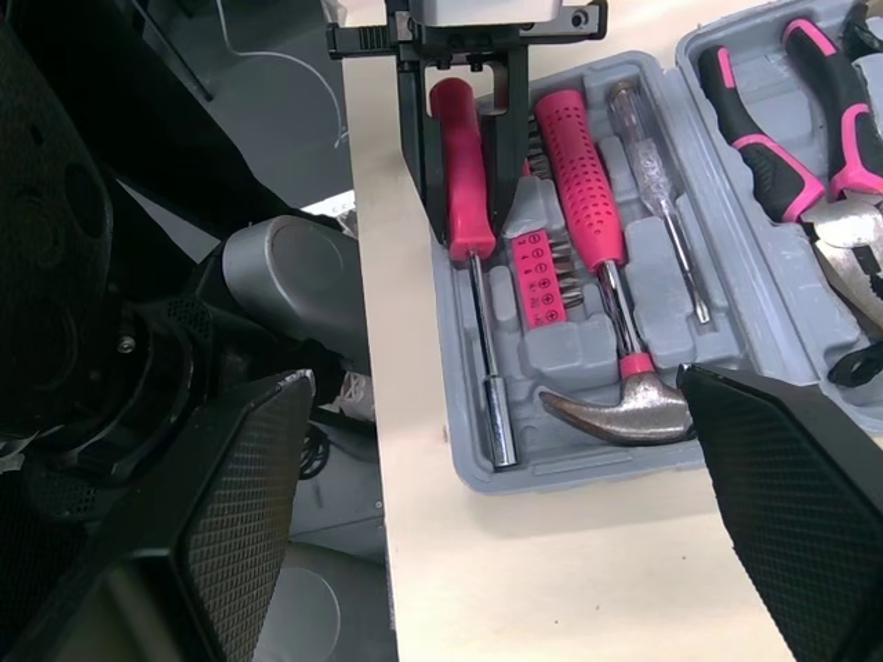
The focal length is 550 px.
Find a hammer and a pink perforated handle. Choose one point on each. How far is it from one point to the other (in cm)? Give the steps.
Hammer: pixel (651, 414), depth ≈ 19.4 cm
Pink perforated handle: pixel (451, 99), depth ≈ 23.8 cm
Gap in the image plane ≈ 14.9 cm
Depth gap = 23.8 - 19.4 = 4.4 cm
Total distance = √(gap in the image plane² + depth gap²) = √(14.9² + 4.4²) = 15.5 cm
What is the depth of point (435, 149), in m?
0.218
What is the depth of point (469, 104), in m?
0.241
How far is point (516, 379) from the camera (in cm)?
21.7
